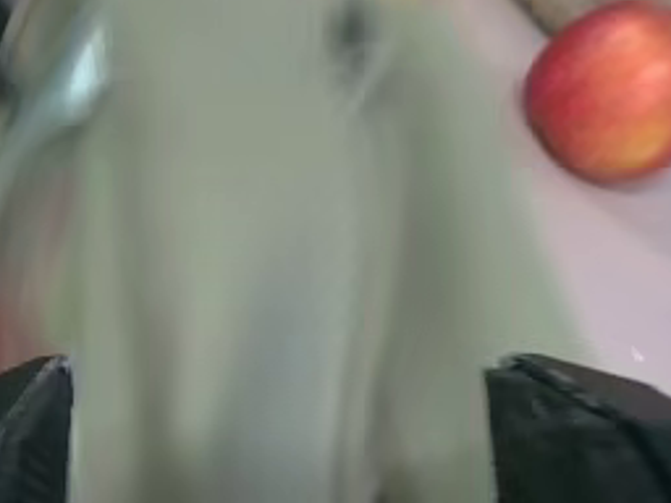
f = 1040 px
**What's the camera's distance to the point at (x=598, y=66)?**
about 0.479 meters

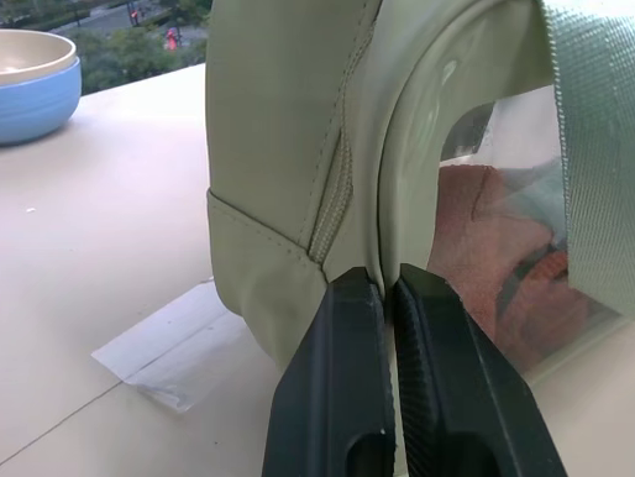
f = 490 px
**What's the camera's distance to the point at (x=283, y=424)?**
about 0.063 meters

